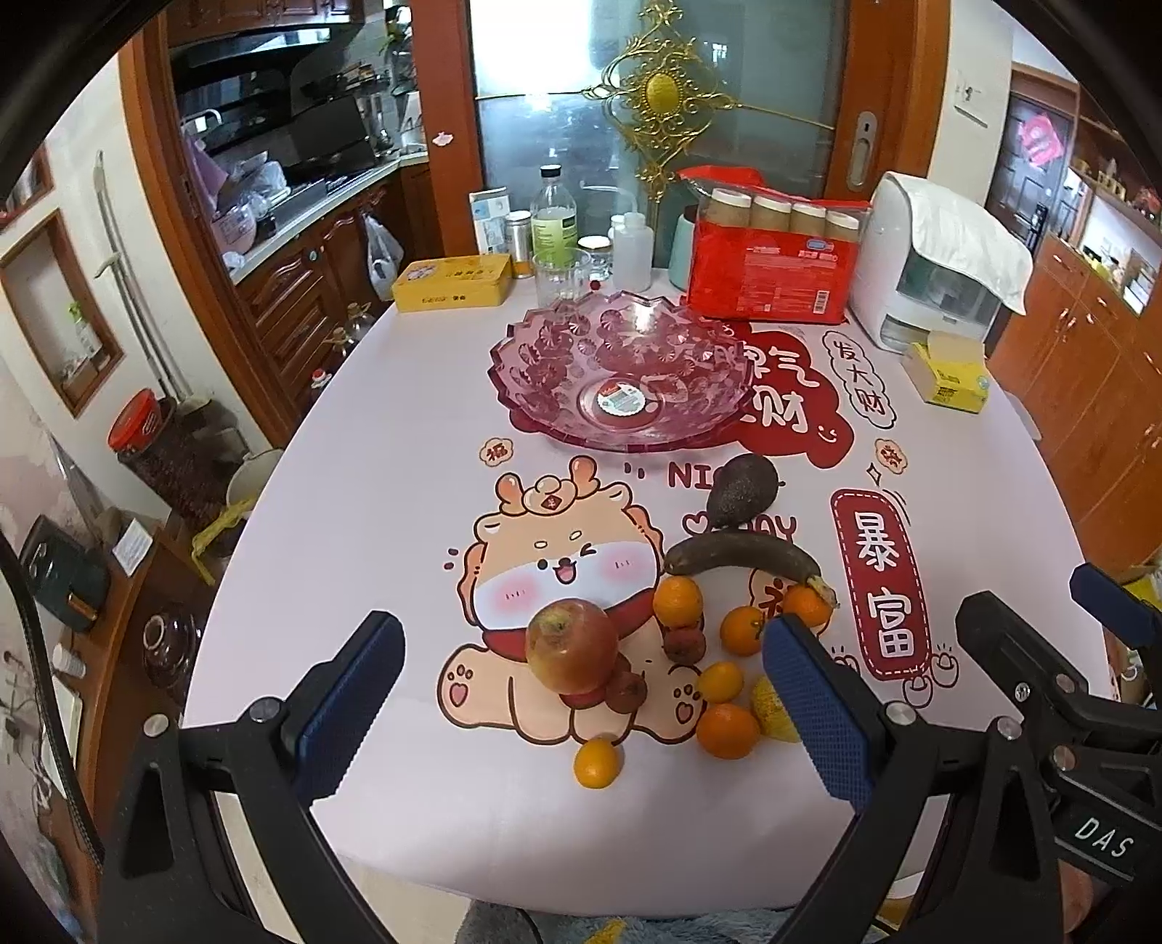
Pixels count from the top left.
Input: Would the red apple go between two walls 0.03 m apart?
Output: No.
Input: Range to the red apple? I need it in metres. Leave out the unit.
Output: 0.286
